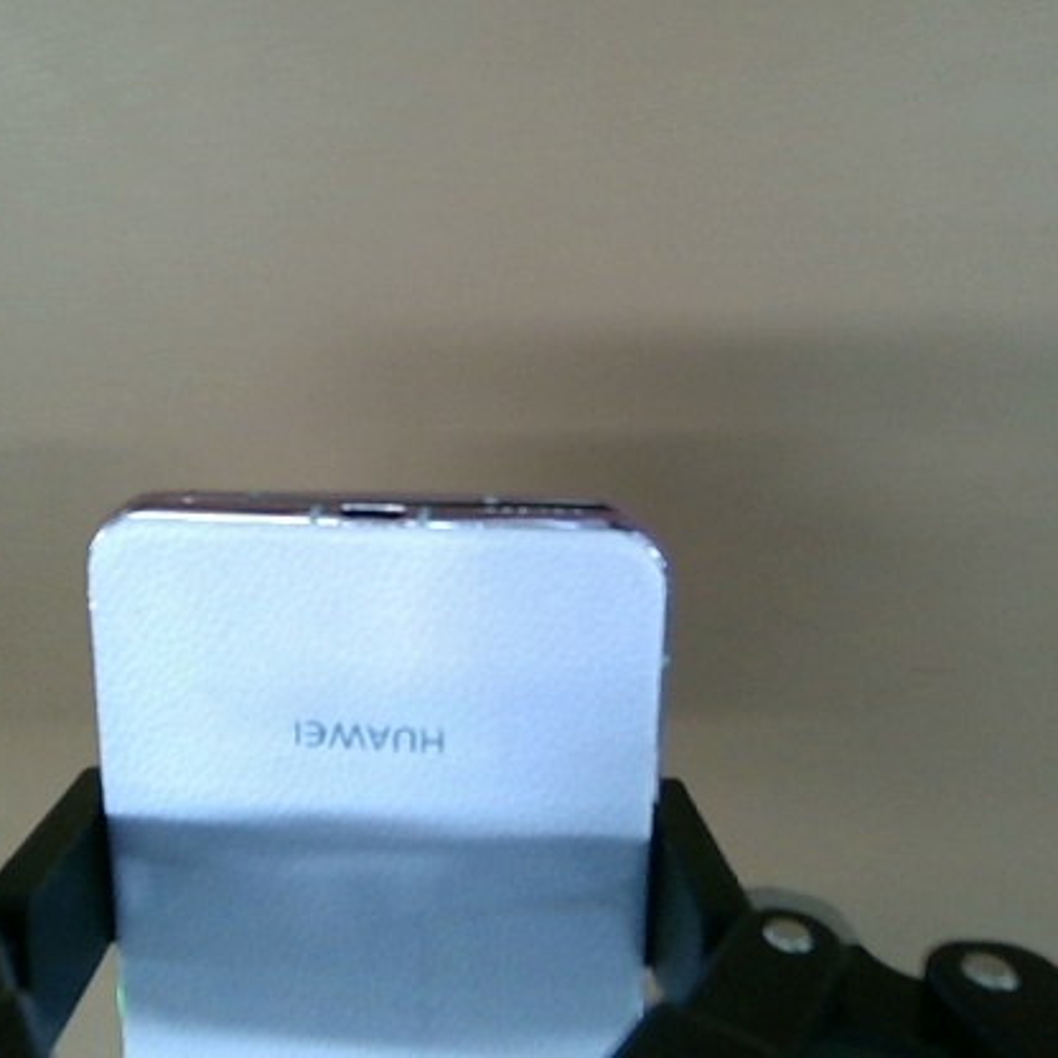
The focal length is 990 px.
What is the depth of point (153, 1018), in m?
0.14
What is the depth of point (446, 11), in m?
0.27
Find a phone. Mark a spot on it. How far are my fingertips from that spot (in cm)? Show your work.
Where the fingertips would meet: pixel (394, 810), depth ≈ 16.4 cm
Phone: pixel (382, 708), depth ≈ 12.4 cm
Forward = object depth - fingertip depth = 12.4 - 16.4 = -4.0 cm
Right of the fingertips ≈ 0.1 cm
Down from the fingertips ≈ -2.7 cm
Straight-line distance = √(forward² + right² + down²) = √((-4.0)² + 0.1² + (-2.7)²) = 4.8 cm
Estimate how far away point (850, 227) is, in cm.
28.7
